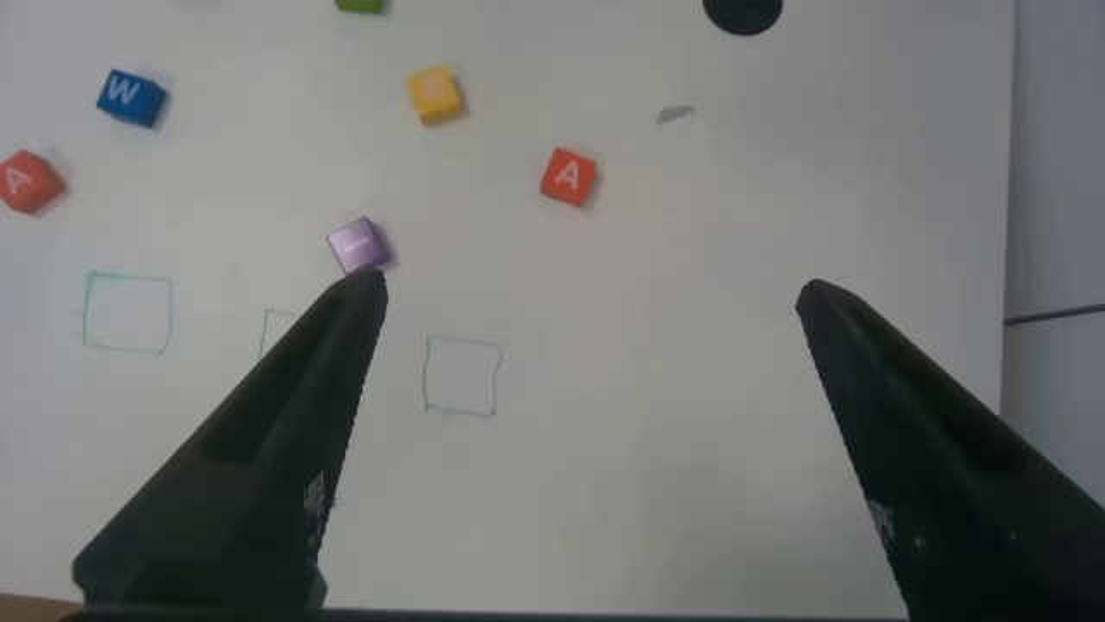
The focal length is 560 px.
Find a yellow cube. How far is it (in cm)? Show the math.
Pixel: (435, 95)
Endpoints: (426, 69), (443, 120)
Apparent size = sqrt((443 - 426)^2 + (120 - 69)^2) = 54 px
Real size: about 3.5 cm
Depth = focal length * real size / apparent size = 560 * 3.5 / 54 = 36.3 cm
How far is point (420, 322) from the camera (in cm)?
37.7
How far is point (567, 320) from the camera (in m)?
0.378
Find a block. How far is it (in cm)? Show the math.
Pixel: (132, 95)
Endpoints: (123, 120), (140, 79)
Apparent size = sqrt((140 - 123)^2 + (120 - 79)^2) = 44 px
Real size: about 3.1 cm
Depth = focal length * real size / apparent size = 560 * 3.1 / 44 = 39.5 cm
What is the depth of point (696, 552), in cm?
36.1
